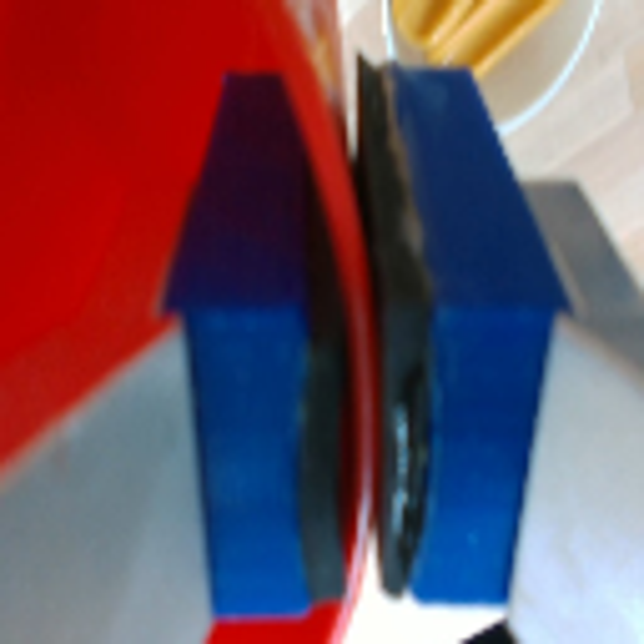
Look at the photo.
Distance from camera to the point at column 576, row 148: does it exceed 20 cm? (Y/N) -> Y
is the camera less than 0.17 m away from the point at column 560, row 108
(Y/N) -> N
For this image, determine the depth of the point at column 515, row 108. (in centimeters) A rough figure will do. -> around 33 cm
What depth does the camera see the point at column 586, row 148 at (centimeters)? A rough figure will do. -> around 39 cm
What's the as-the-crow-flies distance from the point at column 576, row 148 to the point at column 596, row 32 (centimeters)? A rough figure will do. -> around 6 cm
